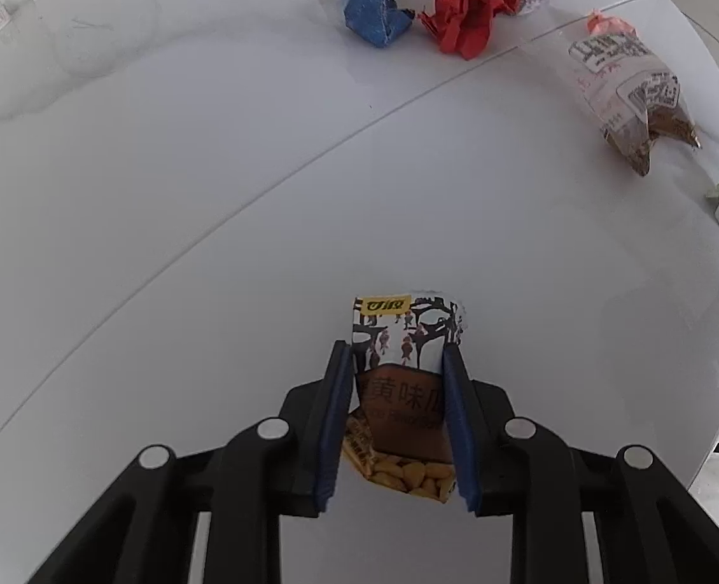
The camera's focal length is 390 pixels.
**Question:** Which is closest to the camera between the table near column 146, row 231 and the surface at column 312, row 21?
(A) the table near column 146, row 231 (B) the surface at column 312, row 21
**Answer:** A

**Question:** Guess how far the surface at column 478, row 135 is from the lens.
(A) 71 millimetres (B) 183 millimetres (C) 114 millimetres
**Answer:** B

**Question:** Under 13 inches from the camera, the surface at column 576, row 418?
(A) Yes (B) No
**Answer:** A

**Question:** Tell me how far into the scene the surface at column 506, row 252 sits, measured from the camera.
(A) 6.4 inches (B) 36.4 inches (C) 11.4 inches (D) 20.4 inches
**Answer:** A

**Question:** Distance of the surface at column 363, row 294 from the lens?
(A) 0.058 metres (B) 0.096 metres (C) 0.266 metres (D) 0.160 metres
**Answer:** D

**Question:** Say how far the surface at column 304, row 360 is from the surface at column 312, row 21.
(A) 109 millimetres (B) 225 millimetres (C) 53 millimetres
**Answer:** B

